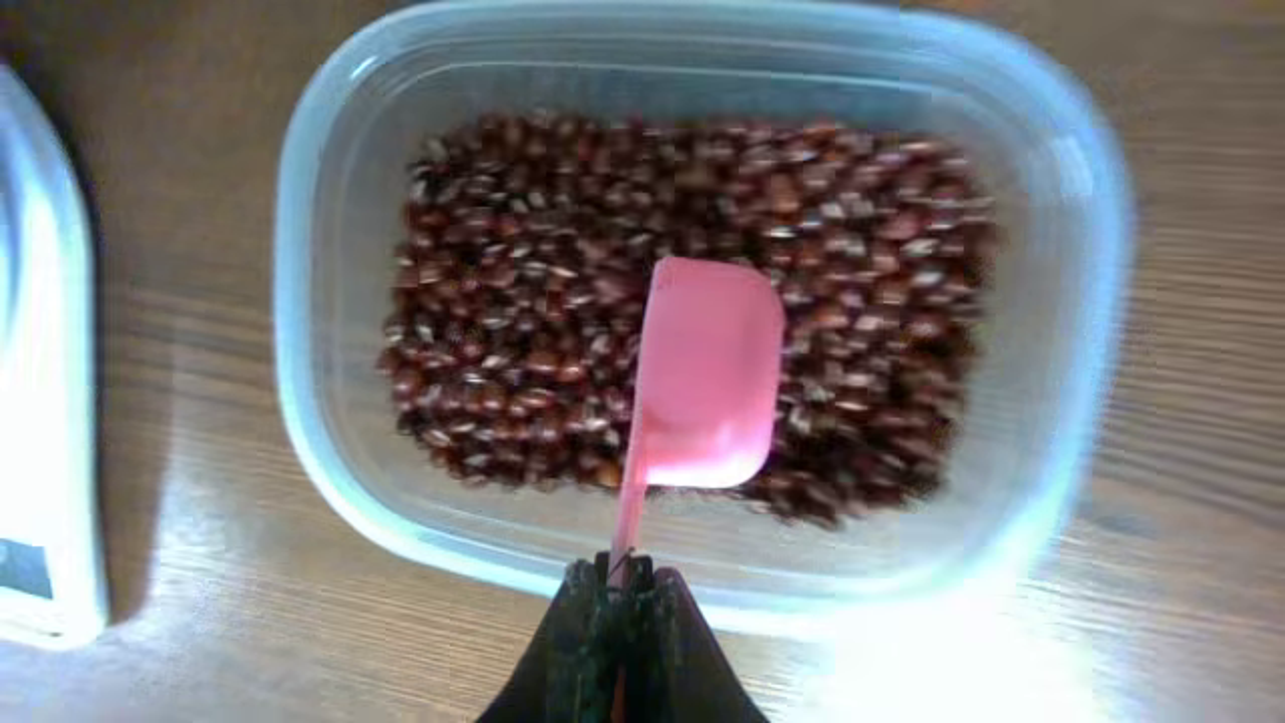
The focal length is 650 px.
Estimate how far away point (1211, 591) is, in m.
0.180
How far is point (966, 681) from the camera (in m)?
0.196
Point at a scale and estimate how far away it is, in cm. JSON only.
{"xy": [51, 545], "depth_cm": 23.1}
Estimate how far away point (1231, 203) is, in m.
0.168
